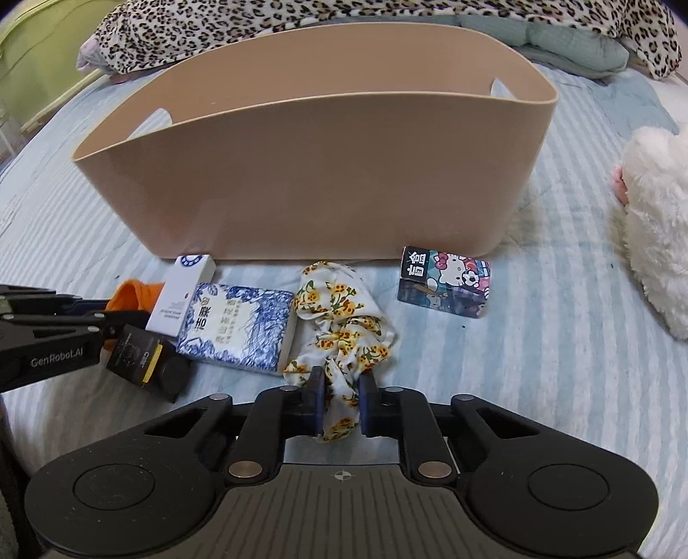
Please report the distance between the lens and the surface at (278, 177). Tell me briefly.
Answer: Looks like 5.5 inches.
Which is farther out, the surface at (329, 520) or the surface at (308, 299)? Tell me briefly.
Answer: I think the surface at (308, 299).
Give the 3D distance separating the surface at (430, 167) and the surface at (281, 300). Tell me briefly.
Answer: About 4.0 inches apart.
